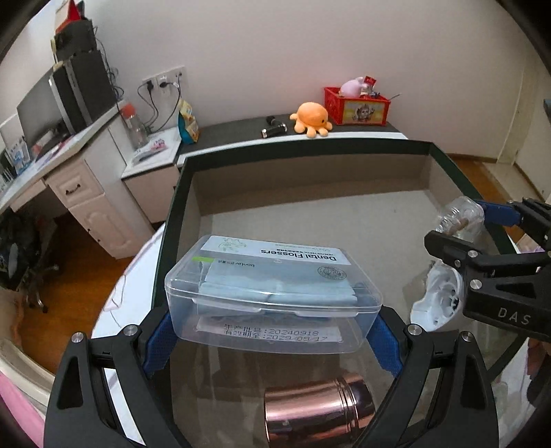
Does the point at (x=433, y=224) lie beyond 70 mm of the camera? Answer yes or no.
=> yes
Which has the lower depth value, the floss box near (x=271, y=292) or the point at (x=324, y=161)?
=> Closer: the floss box near (x=271, y=292)
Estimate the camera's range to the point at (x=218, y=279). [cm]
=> It's 8 cm away.
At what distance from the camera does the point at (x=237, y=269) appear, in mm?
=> That's 89 mm.
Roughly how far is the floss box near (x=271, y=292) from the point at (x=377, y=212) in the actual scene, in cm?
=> Around 16 cm.
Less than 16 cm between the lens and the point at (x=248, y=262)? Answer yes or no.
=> yes
